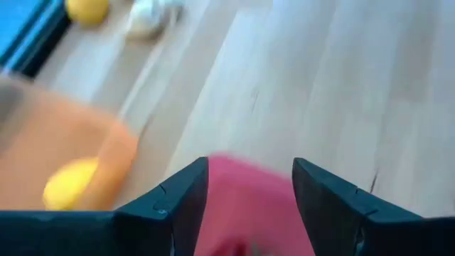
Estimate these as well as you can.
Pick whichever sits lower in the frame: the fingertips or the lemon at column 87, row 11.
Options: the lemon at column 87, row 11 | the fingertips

the fingertips

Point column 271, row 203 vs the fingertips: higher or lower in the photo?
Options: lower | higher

lower

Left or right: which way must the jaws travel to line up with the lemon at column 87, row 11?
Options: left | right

left

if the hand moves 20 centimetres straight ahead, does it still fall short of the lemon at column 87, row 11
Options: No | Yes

Yes

